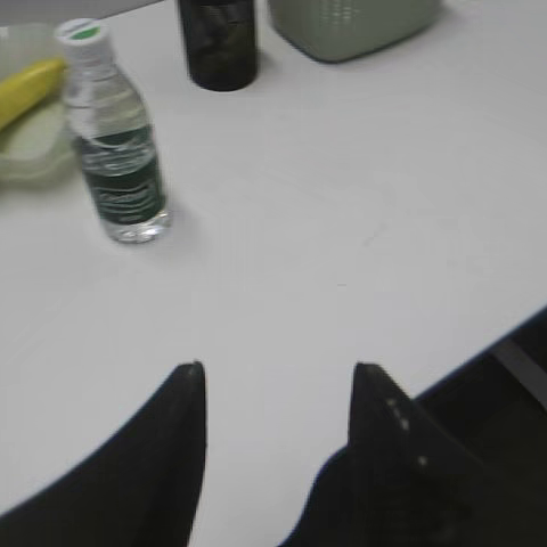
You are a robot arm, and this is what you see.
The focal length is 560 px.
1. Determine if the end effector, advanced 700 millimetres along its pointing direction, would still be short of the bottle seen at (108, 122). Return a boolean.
False
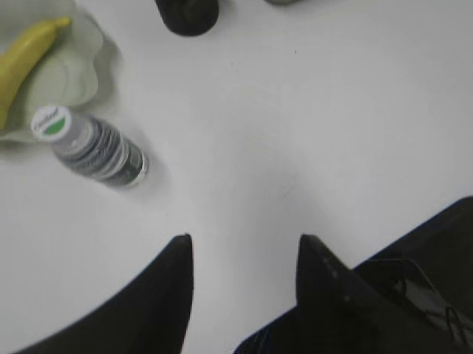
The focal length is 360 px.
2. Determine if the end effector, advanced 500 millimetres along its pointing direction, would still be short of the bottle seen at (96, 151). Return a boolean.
False
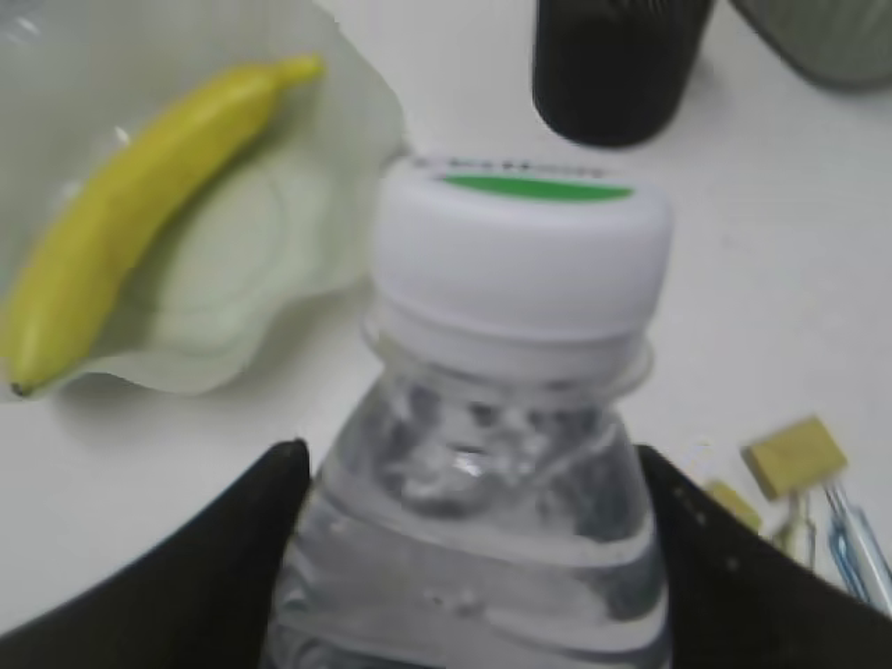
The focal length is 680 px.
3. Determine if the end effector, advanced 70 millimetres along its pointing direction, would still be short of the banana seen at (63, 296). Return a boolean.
True
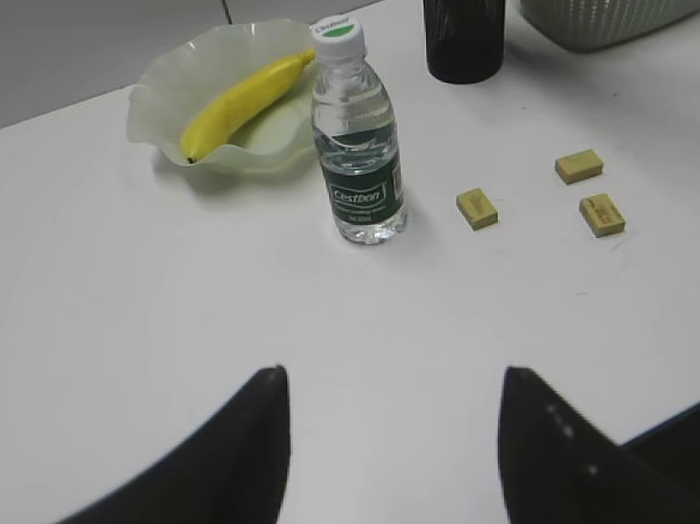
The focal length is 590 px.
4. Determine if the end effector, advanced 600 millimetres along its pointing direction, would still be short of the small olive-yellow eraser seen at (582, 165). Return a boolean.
False
